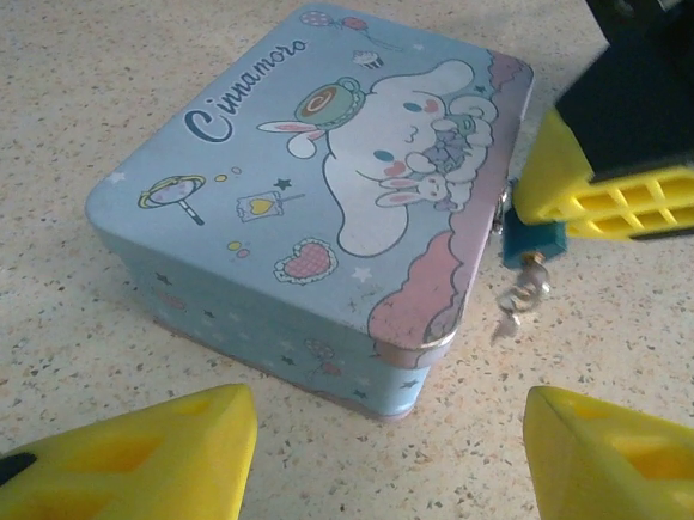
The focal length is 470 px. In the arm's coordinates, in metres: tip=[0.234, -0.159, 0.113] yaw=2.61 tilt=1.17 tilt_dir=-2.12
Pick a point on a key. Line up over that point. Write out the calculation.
Key: pixel (522, 293)
Where the gripper would land: (376, 518)
Error right in the picture ≈ 0.054 m
Error up in the picture ≈ 0.068 m
Picture right, in the arm's axes = (cos(yaw), sin(yaw)) = (cos(2.61), sin(2.61)) = (-0.862, 0.507)
Picture up, in the arm's axes = (-sin(yaw), cos(yaw)) = (-0.507, -0.862)
Move = error right × picture right + error up × picture up = 0.054 × (-0.862, 0.507) + 0.068 × (-0.507, -0.862) = (-0.081, -0.031) m
Goal = tip + move = (0.234, -0.159) + (-0.081, -0.031) = (0.153, -0.190) m
Length of the move = √((-0.081)² + (-0.031)²) = 0.087 m
Lined up before the move (within 0.02 m)? 0.087 ≥ 0.02, so no
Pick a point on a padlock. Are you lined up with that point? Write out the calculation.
Padlock: pixel (533, 242)
Where the gripper would land: (376, 518)
Error right in the picture ≈ 0.055 m
Error up in the picture ≈ 0.078 m
Picture right, in the arm's axes = (cos(yaw), sin(yaw)) = (cos(2.61), sin(2.61)) = (-0.862, 0.507)
Picture up, in the arm's axes = (-sin(yaw), cos(yaw)) = (-0.507, -0.862)
Move = error right × picture right + error up × picture up = 0.055 × (-0.862, 0.507) + 0.078 × (-0.507, -0.862) = (-0.087, -0.039) m
Goal = tip + move = (0.234, -0.159) + (-0.087, -0.039) = (0.147, -0.198) m
Length of the move = √((-0.087)² + (-0.039)²) = 0.095 m
Lined up (within 0.02 m)? 0.095 ≥ 0.02, so no
